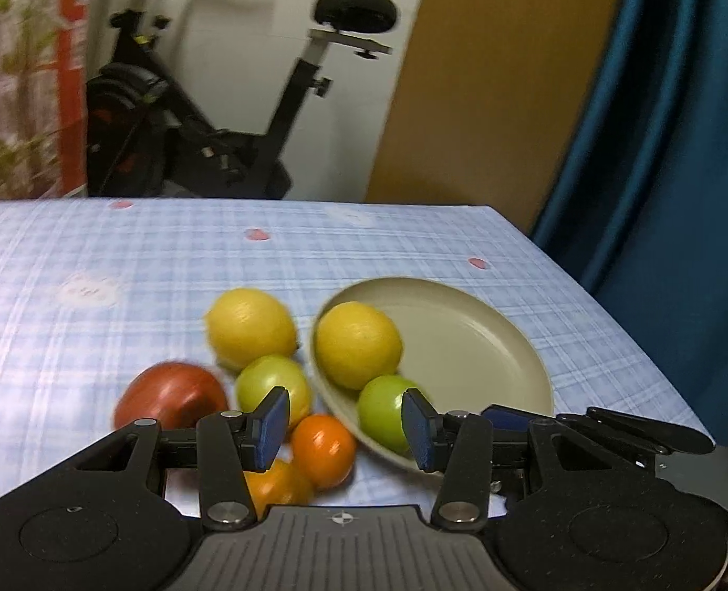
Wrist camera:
1. Guess how far point 462,274 is from the lens. Reply in plain English.
The depth of point 462,274 is 442 millimetres.
2. Point 105,401 vs point 438,154: is the first one nearer the camera?
yes
3. What is the distance between the camera and point 251,370? Reply in plain English.
From the viewpoint of this photo, point 251,370 is 218 millimetres away.
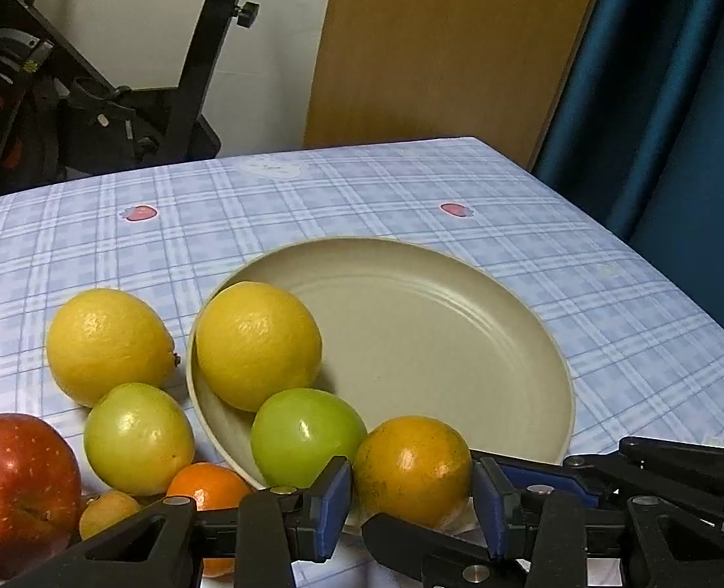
4. Guess how far point 428,559 is from the lens. Reply in plain English.
The depth of point 428,559 is 115 millimetres.
5. Point 258,360 vs point 622,528: is the first one nearer the camera?
no
6. What is the distance between the camera and point 523,63? Reply in plain English.
From the viewpoint of this photo, point 523,63 is 548 millimetres away.
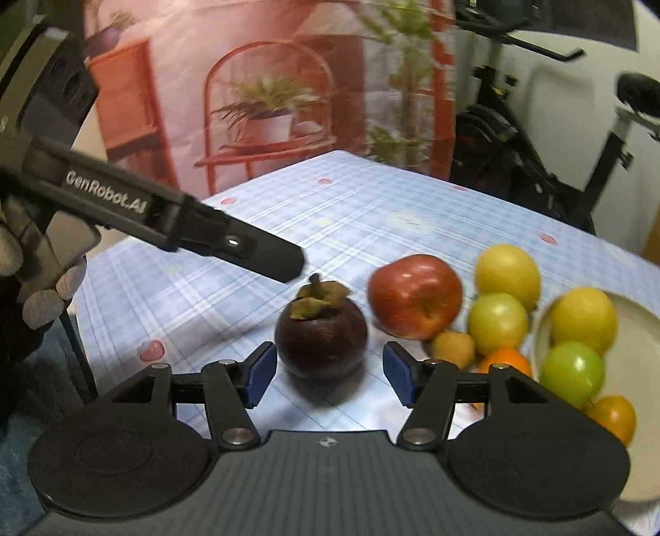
7. Guess how far point 485,394 is from the lens. Reply in plain English.
The depth of point 485,394 is 80 millimetres.
8. Point 446,170 vs point 171,32: is the first one nearer the camera?
no
9. What is the distance between the camera and point 536,125? Reply in plain English.
From the viewpoint of this photo, point 536,125 is 1012 millimetres away.
